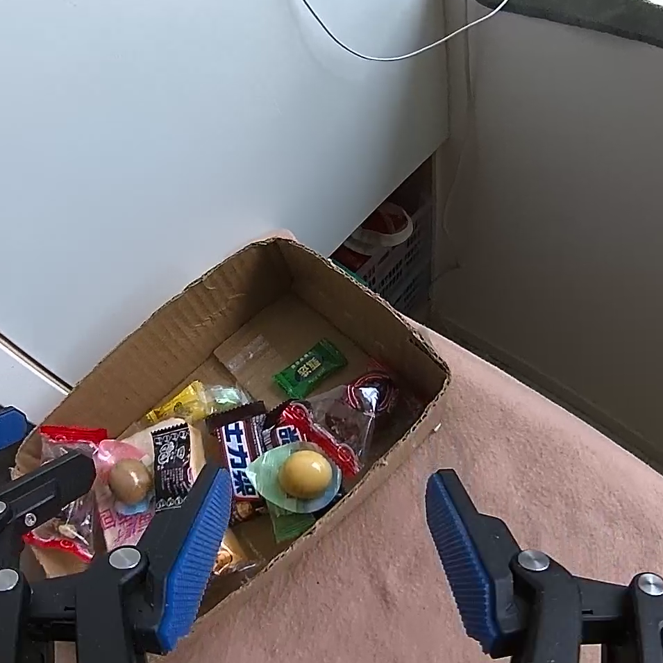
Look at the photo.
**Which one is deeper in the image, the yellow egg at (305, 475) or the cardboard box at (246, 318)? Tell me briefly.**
The cardboard box is more distant.

